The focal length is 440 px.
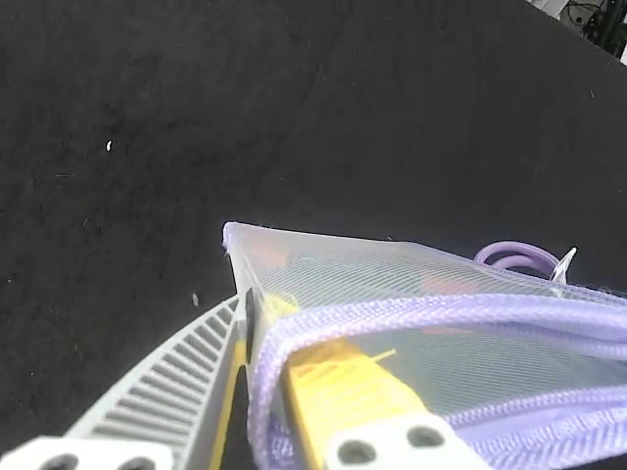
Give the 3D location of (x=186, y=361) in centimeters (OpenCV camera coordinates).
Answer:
(-2.6, 3.0, 10.0)

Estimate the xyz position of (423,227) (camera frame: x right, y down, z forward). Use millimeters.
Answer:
(84, -1, 309)

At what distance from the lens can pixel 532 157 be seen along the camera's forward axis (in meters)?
0.325

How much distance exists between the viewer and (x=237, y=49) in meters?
0.301

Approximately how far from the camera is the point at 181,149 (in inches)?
11.40

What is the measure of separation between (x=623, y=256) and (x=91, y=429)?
37.2cm

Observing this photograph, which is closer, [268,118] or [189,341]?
[189,341]

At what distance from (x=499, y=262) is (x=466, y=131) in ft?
0.314

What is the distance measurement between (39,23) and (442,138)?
27.7 centimetres

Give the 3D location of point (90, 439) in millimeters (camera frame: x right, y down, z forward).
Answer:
(-35, 35, 75)

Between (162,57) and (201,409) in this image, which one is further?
(162,57)

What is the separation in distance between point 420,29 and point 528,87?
91 mm

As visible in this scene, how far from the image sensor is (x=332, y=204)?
30.1 centimetres

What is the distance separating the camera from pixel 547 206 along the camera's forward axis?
32.4 centimetres

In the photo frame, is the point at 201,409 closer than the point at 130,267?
Yes

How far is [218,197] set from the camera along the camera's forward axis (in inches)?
11.42

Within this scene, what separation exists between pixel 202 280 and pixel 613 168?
12.25 inches

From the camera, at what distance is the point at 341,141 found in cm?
30.6

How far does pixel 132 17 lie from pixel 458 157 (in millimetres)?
240

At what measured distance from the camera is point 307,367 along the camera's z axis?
0.325ft

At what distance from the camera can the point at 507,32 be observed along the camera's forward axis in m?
0.331
